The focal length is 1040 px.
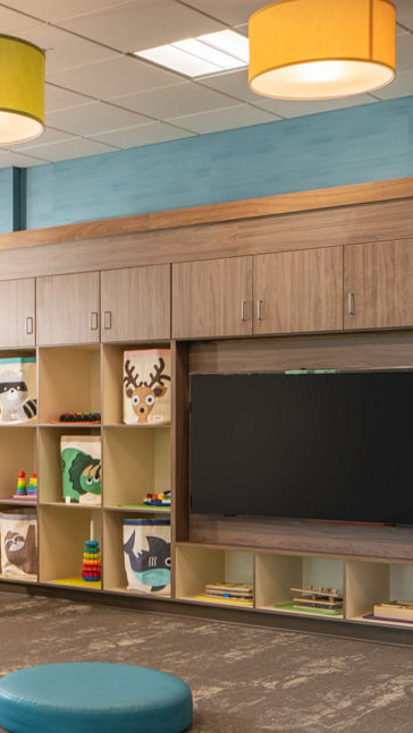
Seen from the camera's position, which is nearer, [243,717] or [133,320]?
[243,717]

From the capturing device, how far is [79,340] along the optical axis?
24.1 feet

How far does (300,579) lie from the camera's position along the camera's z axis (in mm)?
6675

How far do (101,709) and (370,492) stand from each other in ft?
8.53

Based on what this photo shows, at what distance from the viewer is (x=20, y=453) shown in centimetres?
812

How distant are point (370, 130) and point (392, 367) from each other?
1.67 metres

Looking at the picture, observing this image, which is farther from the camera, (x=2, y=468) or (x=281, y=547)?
(x=2, y=468)

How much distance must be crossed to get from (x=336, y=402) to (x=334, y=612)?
4.12 feet

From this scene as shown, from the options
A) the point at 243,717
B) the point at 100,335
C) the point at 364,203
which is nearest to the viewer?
the point at 243,717

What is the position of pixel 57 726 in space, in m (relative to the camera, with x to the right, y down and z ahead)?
(-0.58, 1.39, 3.93)

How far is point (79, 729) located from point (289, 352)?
10.6 ft

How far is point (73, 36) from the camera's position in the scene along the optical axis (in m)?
5.83

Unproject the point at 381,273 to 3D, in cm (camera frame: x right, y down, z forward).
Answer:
(100, -53, 597)

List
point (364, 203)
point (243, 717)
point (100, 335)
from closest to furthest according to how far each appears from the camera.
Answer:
point (243, 717) < point (364, 203) < point (100, 335)

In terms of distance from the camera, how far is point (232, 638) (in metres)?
6.08

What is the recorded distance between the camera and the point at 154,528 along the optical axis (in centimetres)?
687

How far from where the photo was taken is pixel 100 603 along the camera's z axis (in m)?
7.21

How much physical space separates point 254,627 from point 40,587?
1899mm

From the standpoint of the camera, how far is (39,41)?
592 centimetres

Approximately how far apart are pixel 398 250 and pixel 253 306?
101 centimetres

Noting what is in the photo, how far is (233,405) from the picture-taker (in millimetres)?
6680

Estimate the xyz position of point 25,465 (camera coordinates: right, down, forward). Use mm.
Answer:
(-1426, 778, 8137)
